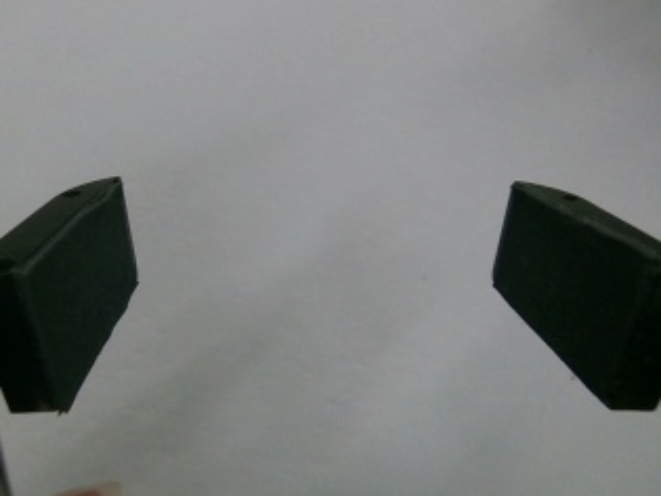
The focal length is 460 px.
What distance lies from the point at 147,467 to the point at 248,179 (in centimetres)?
10.8

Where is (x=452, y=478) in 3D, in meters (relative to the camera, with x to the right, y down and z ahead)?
(0.037, 0.071, 0.143)

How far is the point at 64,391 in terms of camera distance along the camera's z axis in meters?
0.070

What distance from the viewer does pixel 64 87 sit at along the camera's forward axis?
7.35 inches

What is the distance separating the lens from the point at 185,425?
135 mm

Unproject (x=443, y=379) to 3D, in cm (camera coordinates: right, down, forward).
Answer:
(3.8, 4.4, 15.8)

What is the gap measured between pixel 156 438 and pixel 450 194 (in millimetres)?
143

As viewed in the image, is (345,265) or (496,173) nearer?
(345,265)

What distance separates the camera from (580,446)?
0.511 feet

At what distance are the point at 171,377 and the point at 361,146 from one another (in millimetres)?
122

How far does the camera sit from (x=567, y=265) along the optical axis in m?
0.083

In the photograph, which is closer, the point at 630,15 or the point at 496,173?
the point at 496,173

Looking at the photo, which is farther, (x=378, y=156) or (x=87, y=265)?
(x=378, y=156)

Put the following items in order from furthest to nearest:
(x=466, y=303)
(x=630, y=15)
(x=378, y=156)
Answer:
(x=630, y=15) → (x=378, y=156) → (x=466, y=303)

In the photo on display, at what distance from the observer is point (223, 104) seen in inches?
7.77

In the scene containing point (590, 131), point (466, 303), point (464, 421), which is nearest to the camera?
point (464, 421)

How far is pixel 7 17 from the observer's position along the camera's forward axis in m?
0.200

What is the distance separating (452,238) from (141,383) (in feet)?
0.412

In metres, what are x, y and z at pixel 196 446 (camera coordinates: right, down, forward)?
(-0.040, 0.060, 0.133)

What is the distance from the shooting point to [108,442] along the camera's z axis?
12.9 centimetres

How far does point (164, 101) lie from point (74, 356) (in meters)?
0.147

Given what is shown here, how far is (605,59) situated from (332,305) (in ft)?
0.699

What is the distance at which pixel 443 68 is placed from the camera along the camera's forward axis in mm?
232
